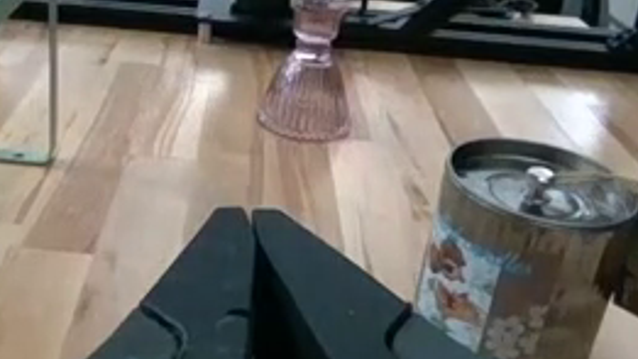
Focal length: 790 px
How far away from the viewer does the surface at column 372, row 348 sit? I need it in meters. about 0.070 m
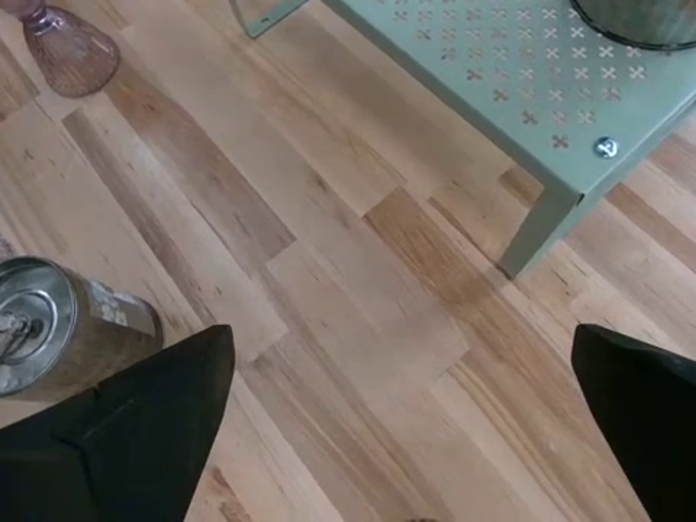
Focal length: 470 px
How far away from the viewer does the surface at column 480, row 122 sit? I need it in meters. about 0.200 m
